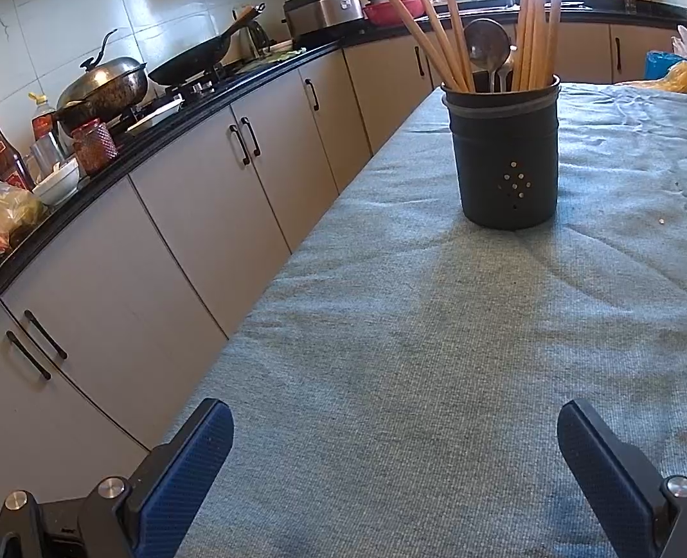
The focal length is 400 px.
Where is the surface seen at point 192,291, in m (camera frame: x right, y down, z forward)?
(-0.387, 0.031, 0.960)

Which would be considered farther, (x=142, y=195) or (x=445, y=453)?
(x=142, y=195)

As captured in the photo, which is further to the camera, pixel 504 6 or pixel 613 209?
pixel 504 6

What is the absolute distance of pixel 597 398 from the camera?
0.484ft

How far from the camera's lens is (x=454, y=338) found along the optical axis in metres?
0.20

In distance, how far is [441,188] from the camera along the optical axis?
0.33 meters

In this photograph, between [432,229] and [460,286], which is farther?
[432,229]

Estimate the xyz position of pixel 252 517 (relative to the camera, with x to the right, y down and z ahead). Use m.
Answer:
(-0.045, 0.109, 0.156)

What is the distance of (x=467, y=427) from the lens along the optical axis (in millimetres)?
160

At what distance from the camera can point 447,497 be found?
5.46 inches

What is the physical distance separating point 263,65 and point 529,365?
1401mm

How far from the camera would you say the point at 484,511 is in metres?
0.13

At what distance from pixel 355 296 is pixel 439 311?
0.187 ft

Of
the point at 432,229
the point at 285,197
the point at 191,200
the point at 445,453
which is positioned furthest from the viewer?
the point at 285,197

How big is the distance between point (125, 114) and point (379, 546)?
45.06 inches

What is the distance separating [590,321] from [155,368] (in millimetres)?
911

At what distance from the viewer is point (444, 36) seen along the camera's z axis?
246 millimetres

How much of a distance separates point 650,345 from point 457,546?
138 mm

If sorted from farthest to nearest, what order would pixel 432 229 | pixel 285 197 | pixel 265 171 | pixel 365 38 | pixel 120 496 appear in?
pixel 365 38 > pixel 285 197 > pixel 265 171 > pixel 432 229 > pixel 120 496

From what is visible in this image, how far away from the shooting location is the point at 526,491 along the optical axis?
12.8 cm

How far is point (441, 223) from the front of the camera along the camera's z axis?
0.29 metres

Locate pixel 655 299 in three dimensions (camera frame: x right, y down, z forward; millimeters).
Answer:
(177, 11, 175)

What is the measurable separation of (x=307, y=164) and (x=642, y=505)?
1409 millimetres
